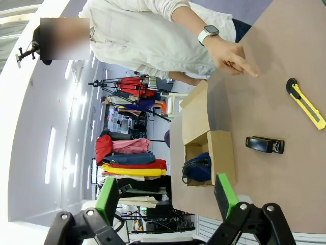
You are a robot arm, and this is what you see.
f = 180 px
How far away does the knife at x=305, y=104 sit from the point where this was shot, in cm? 31.3cm.
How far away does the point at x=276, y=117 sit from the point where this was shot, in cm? 40.8cm.
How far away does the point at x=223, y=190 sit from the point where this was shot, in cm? 11.3cm.
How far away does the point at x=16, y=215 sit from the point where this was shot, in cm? 165.0cm.
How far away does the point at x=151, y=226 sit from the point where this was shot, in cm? 321.0cm.
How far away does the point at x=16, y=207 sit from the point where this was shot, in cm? 169.8cm.
